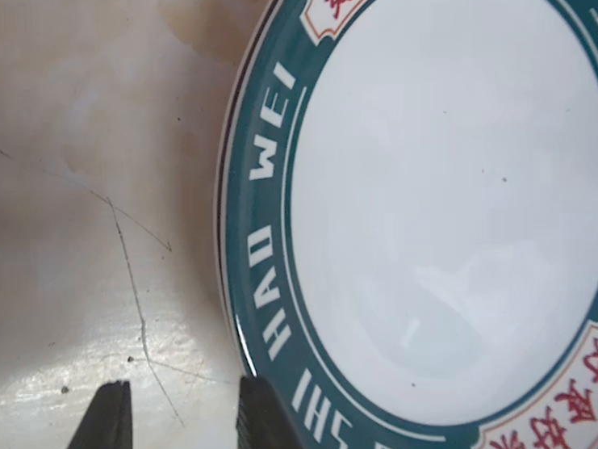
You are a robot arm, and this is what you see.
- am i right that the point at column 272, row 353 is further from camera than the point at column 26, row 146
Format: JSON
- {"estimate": true}
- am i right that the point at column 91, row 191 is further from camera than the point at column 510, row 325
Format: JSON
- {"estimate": false}
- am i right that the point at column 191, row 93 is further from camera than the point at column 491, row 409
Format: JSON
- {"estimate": false}
